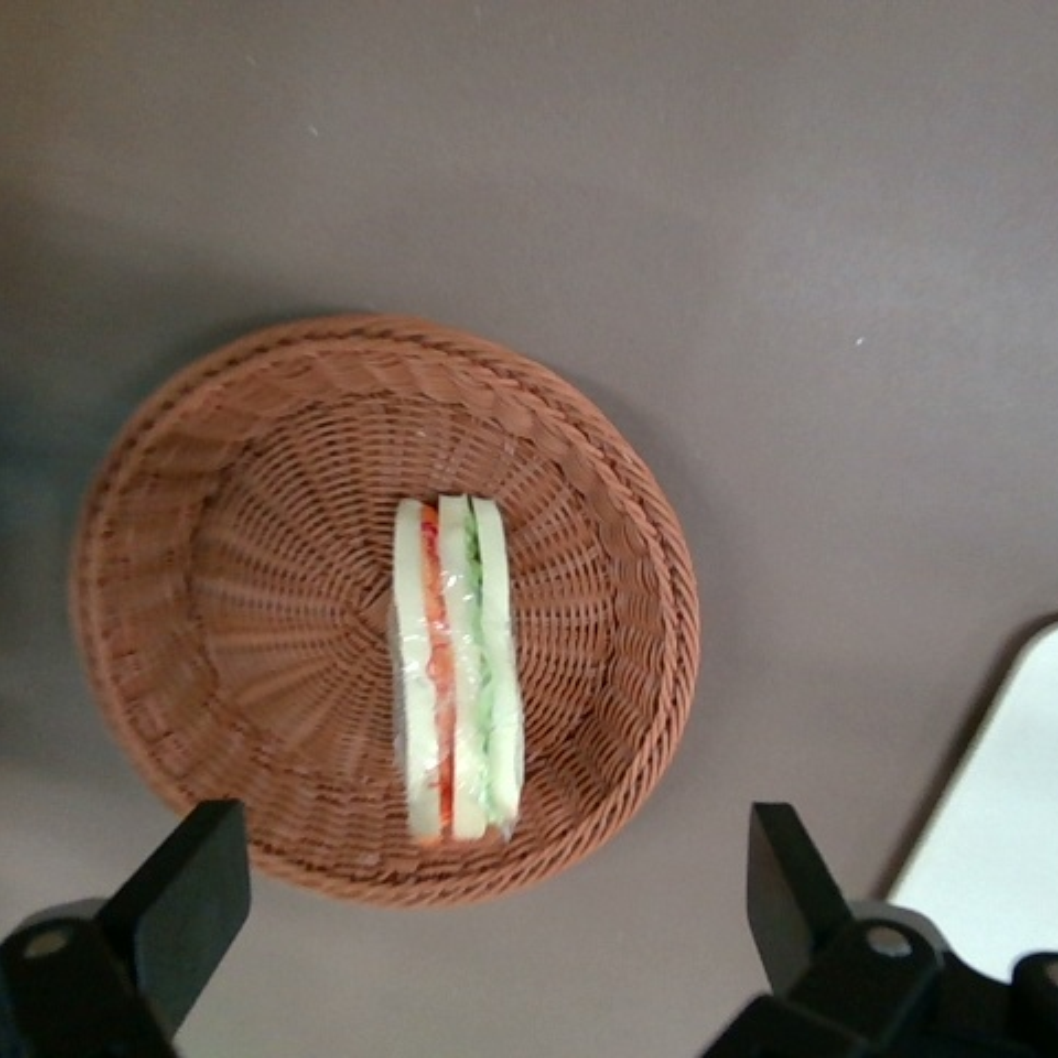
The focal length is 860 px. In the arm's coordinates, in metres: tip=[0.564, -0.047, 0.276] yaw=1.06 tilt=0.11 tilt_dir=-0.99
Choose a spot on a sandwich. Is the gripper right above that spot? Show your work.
Sandwich: at (457, 666)
Going straight down, the gripper lands at: (567, 508)
Gap right in the image: about -0.043 m
Gap up in the image: about -0.052 m
Image right, in the arm's axes = (cos(yaw), sin(yaw)) = (cos(1.06), sin(1.06)) = (0.489, 0.872)
Image up, in the arm's axes = (-sin(yaw), cos(yaw)) = (-0.872, 0.489)
Move = gap right * image right + gap up * image up = -0.043 * (0.489, 0.872) + (-0.052) * (-0.872, 0.489) = (0.024, -0.063) m
New position = tip + move = (0.564, -0.047) + (0.024, -0.063) = (0.588, -0.110) m
Distance to move = sqrt(0.024^2 + (-0.063)^2) = 0.067 m
Lined up (within 0.02 m)? 0.067 >= 0.02, so no
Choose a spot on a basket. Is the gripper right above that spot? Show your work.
Basket: at (232, 563)
Going straight down, the gripper lands at: (567, 508)
Gap right in the image: about -0.170 m
Gap up in the image: about -0.030 m
Image right, in the arm's axes = (cos(yaw), sin(yaw)) = (cos(1.06), sin(1.06)) = (0.489, 0.872)
Image up, in the arm's axes = (-sin(yaw), cos(yaw)) = (-0.872, 0.489)
Move = gap right * image right + gap up * image up = -0.170 * (0.489, 0.872) + (-0.030) * (-0.872, 0.489) = (-0.057, -0.163) m
New position = tip + move = (0.564, -0.047) + (-0.057, -0.163) = (0.507, -0.210) m
Distance to move = sqrt((-0.057)^2 + (-0.163)^2) = 0.173 m
Lined up (within 0.02 m)? 0.173 >= 0.02, so no
